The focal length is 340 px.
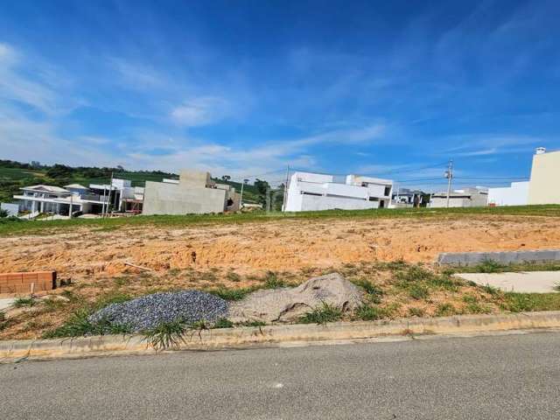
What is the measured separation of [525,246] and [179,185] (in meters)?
46.9

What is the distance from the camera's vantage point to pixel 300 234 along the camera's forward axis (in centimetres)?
1236

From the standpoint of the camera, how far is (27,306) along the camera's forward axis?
532 centimetres

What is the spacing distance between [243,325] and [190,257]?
454 centimetres

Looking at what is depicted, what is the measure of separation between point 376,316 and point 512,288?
285cm

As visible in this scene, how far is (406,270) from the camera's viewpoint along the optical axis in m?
7.10

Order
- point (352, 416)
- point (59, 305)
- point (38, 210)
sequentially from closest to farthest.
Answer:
point (352, 416), point (59, 305), point (38, 210)

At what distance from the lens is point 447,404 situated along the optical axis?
2.87 m

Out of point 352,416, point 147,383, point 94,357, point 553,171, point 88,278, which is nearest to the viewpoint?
point 352,416

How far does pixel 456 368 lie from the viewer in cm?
350

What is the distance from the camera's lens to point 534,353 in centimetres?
380

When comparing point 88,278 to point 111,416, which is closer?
point 111,416

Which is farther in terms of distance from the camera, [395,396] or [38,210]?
[38,210]

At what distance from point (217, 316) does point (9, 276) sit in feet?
14.2

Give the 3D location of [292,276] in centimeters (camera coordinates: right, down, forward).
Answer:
(26, 137, 705)

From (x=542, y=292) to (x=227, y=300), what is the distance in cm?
512

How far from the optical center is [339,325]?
451 centimetres

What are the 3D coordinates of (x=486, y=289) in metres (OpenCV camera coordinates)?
(3.41, 1.31, 5.71)

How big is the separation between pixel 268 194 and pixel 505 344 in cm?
2947

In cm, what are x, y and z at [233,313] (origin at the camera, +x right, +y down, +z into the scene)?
(-67, 147, 491)

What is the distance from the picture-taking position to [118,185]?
74812 mm

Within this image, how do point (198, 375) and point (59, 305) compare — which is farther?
point (59, 305)

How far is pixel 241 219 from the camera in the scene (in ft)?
68.2
